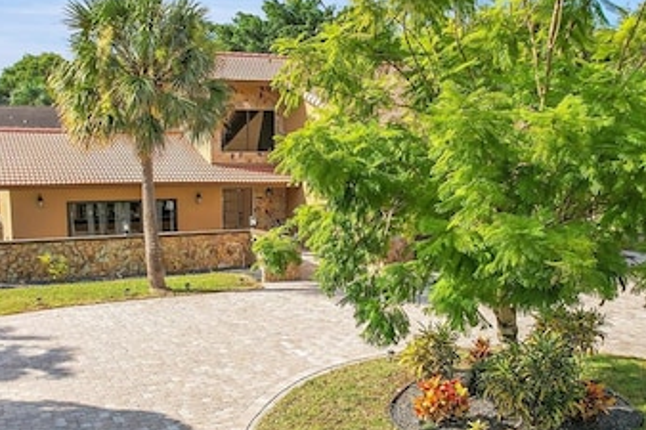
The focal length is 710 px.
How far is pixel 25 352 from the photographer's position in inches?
540

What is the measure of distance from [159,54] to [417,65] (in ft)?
35.0

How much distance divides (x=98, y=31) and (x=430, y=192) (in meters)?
13.3

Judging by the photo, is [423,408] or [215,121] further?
[215,121]

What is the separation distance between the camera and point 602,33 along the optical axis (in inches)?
393

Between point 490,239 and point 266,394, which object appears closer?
point 490,239

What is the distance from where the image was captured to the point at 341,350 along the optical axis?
13.6m

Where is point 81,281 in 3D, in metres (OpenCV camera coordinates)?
(-7.52, 2.10, 21.88)

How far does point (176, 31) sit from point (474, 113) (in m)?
13.6

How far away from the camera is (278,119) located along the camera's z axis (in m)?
29.5

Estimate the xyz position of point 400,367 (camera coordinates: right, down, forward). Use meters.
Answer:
(1.34, 2.66, 12.08)

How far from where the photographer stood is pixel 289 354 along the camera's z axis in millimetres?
13431

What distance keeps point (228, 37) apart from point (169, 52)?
1457 inches

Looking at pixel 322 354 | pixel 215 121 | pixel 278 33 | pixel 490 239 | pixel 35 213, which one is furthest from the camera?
pixel 278 33

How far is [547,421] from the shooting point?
28.7 feet

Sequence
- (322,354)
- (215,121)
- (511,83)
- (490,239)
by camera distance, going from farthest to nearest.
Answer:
(215,121), (322,354), (511,83), (490,239)

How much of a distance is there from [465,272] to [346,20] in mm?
3967

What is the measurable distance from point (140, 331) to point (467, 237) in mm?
10197

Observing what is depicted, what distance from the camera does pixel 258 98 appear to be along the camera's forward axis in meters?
29.1

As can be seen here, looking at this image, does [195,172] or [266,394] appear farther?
[195,172]

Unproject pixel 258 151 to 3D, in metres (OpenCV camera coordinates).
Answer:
(-2.62, -2.54, 29.14)

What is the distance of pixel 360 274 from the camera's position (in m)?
9.02

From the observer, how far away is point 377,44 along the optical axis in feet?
31.2
